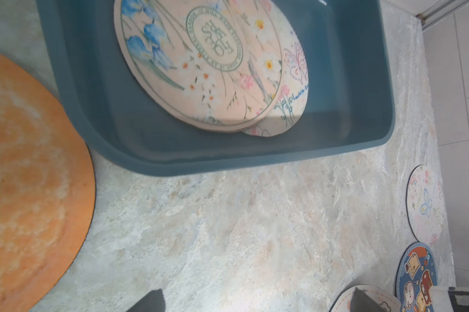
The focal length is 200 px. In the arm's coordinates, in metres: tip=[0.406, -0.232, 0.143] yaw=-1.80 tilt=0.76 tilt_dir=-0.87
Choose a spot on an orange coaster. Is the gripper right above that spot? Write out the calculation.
Orange coaster: pixel (39, 177)
Going straight down, the gripper lands at: (199, 246)
Gap right in the picture: about -0.120 m
Gap up in the picture: about 0.058 m
Picture right, in the arm's axes = (cos(yaw), sin(yaw)) = (cos(-1.80), sin(-1.80)) = (-0.227, -0.974)
Picture up, in the arm's axes = (-sin(yaw), cos(yaw)) = (0.974, -0.227)
Move = gap right * picture right + gap up * picture up = -0.120 * (-0.227, -0.974) + 0.058 * (0.974, -0.227) = (0.084, 0.104) m
Target = tip + move = (0.406, -0.232) + (0.084, 0.104) = (0.490, -0.128) m
Distance to move = sqrt(0.084^2 + 0.104^2) = 0.134 m
Lined up (within 0.02 m)? 0.134 >= 0.02, so no
